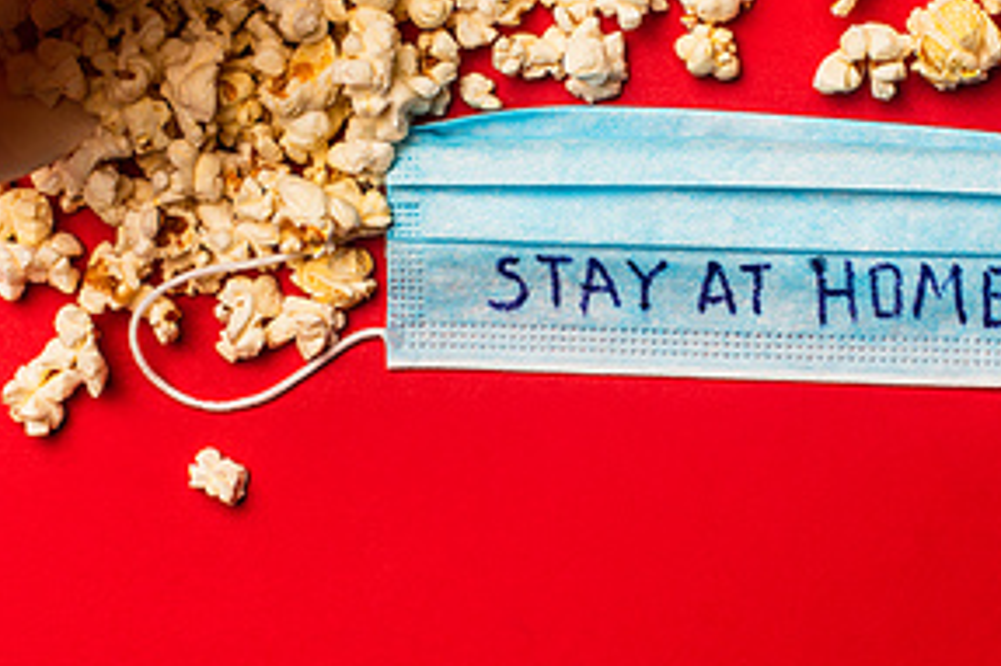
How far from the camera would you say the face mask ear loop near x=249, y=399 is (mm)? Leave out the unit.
581
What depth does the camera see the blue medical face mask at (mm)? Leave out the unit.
566
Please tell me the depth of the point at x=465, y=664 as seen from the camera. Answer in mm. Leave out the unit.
583
